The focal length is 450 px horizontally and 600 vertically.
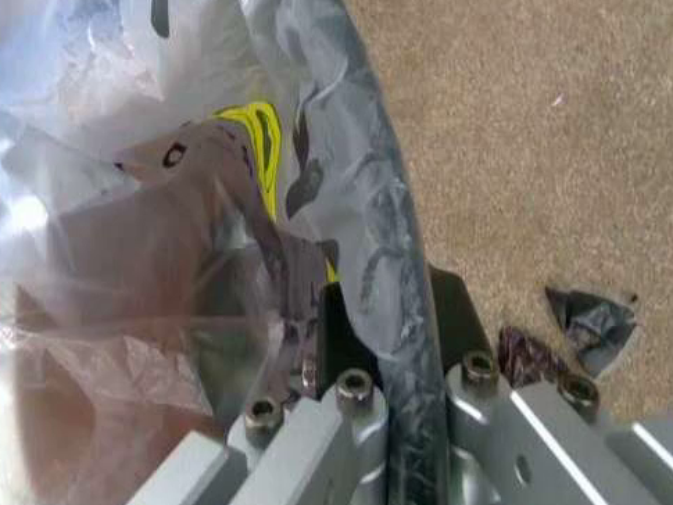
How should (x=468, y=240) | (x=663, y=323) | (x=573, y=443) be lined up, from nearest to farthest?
1. (x=573, y=443)
2. (x=663, y=323)
3. (x=468, y=240)

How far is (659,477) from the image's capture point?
70mm

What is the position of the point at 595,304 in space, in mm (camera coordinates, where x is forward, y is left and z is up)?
(343, -198, -30)

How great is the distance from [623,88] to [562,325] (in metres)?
0.142

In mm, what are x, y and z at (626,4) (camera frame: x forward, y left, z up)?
(344, -220, 141)

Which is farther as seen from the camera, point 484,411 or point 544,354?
point 544,354

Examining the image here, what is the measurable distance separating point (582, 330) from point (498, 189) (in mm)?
107

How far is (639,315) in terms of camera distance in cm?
33.3

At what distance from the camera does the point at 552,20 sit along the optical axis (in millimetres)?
369

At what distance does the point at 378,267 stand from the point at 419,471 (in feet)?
0.105

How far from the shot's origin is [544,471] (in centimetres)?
7.2

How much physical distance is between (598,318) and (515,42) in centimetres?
18.1

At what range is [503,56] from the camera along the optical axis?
387mm

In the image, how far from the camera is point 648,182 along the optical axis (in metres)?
0.333

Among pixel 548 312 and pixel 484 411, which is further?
pixel 548 312

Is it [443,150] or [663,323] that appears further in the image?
[443,150]

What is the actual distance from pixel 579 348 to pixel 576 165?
107 mm

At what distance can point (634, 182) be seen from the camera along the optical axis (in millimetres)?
337

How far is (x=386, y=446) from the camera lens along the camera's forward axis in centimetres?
9.1

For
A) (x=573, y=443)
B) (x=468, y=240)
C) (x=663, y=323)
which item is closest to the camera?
(x=573, y=443)

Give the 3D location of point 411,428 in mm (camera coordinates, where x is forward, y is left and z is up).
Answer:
(91, -15, -27)

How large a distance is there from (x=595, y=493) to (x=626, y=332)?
32.6 centimetres

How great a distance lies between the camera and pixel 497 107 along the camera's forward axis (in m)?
0.388
